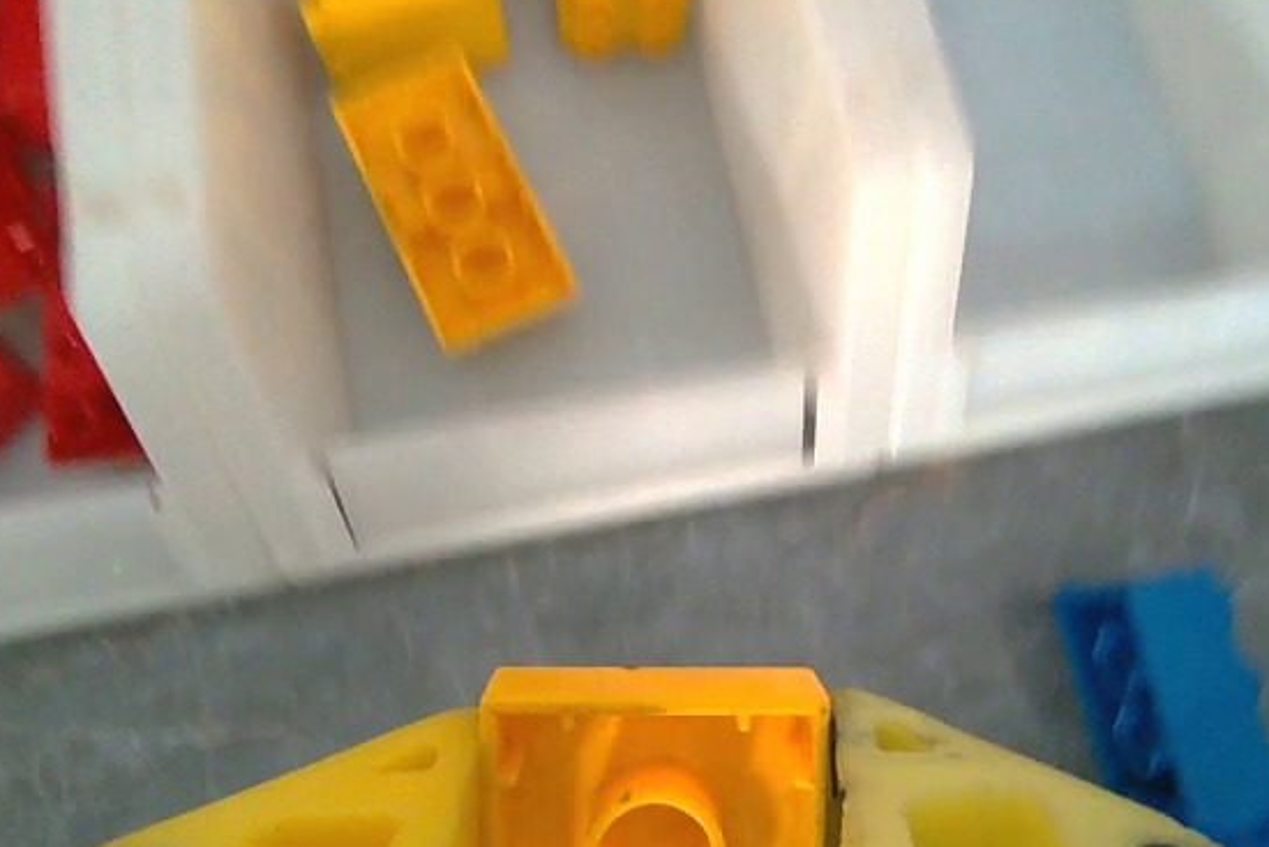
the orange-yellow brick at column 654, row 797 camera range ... 3.1 inches
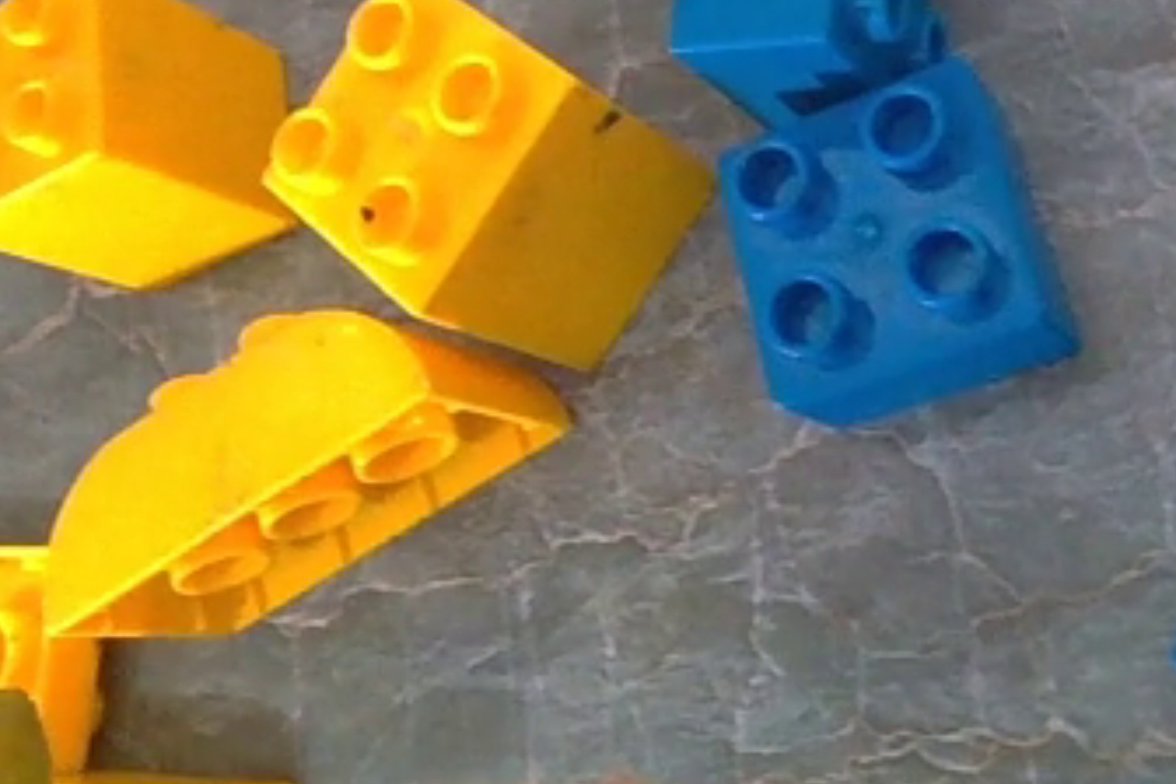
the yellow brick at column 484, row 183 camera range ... 5.9 inches
